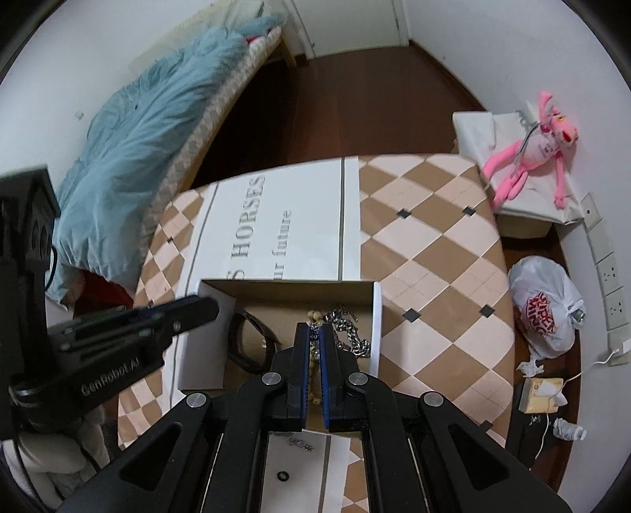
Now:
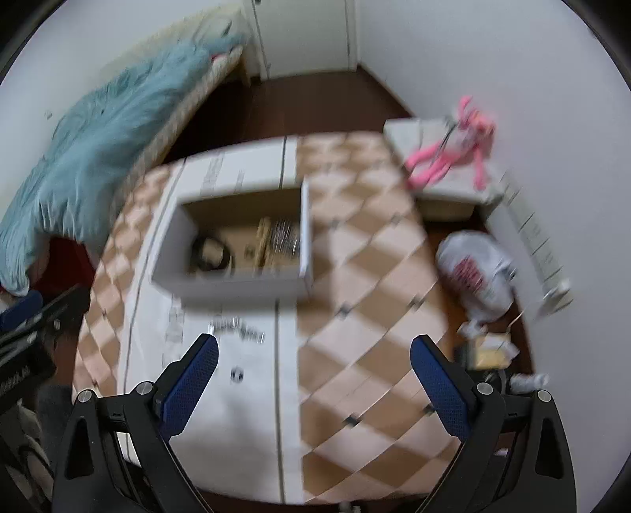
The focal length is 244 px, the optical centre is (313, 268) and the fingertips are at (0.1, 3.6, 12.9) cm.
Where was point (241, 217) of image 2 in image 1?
[288, 297]
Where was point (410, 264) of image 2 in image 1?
[493, 376]
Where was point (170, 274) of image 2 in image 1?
[201, 383]
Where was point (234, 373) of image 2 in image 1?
[280, 474]
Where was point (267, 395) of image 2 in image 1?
[311, 498]
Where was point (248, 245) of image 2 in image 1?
[297, 334]
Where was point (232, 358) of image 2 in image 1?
[278, 459]
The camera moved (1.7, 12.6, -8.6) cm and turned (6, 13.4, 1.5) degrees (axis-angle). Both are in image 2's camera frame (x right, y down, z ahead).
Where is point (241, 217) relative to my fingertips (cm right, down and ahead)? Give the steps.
In image 1: (288, 297)
Lens distortion: small
With the camera's turn undone = (288, 297) rotated by (-6, -13.4, -1.5) degrees = (228, 327)
Parallax in y = 327 - 217 = 110 px
Pixels from centre = 327 - 268 = 59 px
Depth = (focal length * move down - pixels from centre * move ahead) / parallax = (244 * 12.6 - 59 * (-8.6)) / 110 = (3074.4 - (-507.4)) / 110 = 3581.8 / 110 = 32.6 cm
Right of the camera ~ -10.0 cm
Down from the camera ~ -7.1 cm
From the fingertips = (right, down, depth) - fingertips = (-10.0, -7.1, 32.6) - (0.1, 3.6, 12.9) = (-10.1, -10.7, 19.7) cm
Between the fingers? no
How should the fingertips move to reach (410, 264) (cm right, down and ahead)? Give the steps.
In image 1: (493, 376)
Lens distortion: too large to triangulate
Estimated depth ~ 28.3 cm
Right of the camera ~ 11.9 cm
Down from the camera ~ -0.5 cm
From the fingertips = (right, down, depth) - fingertips = (11.9, -0.5, 28.3) - (0.1, 3.6, 12.9) = (11.8, -4.1, 15.4) cm
Between the fingers? no
